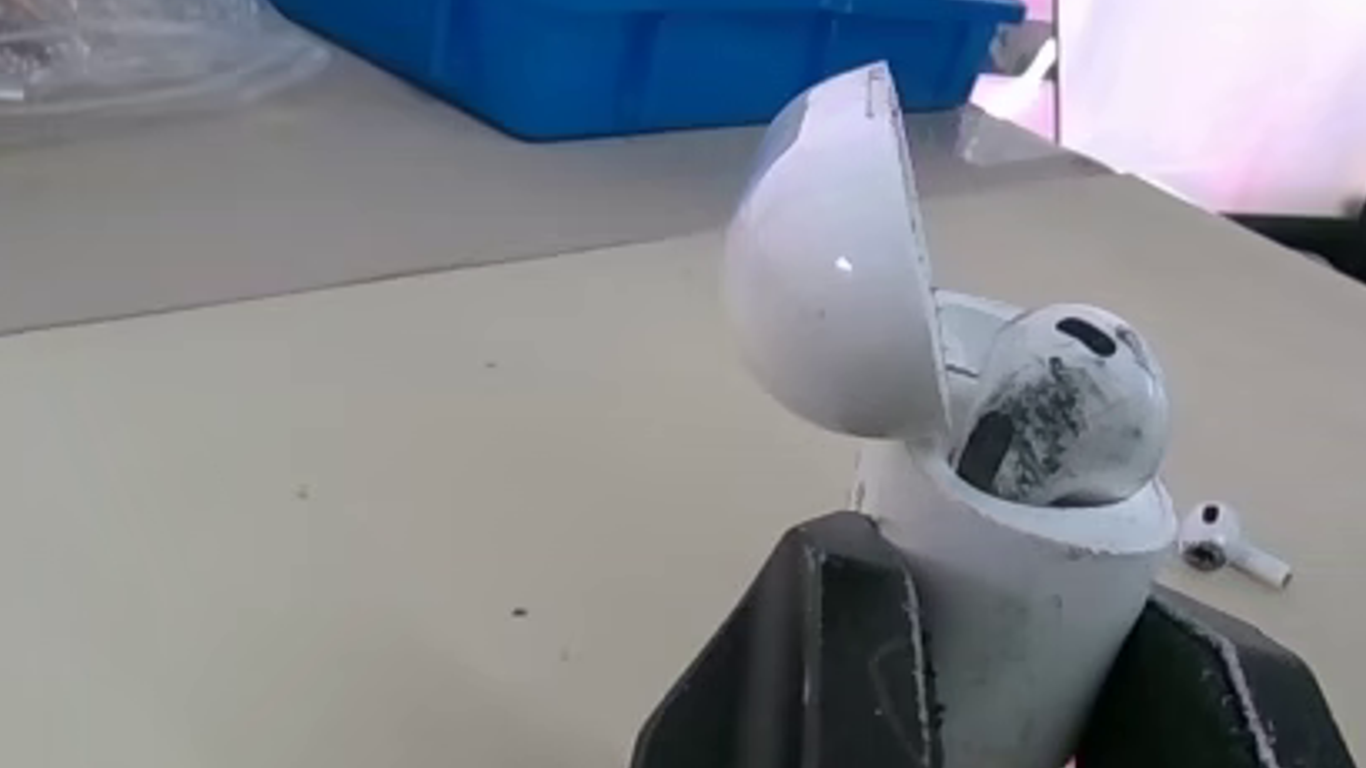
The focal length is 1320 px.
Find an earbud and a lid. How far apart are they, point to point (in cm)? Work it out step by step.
Earbud: at (1067, 422), depth ~ 7.9 cm
Lid: at (829, 302), depth ~ 7.2 cm
Offset in the image plane ~ 1.5 cm
Depth offset = 7.9 - 7.2 = 0.7 cm
Total distance = sqrt(offset in the image plane**2 + depth offset**2) = sqrt(1.5**2 + 0.7**2) = 1.7 cm
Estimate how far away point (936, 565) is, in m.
0.079
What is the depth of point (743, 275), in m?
0.076
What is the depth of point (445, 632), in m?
0.219
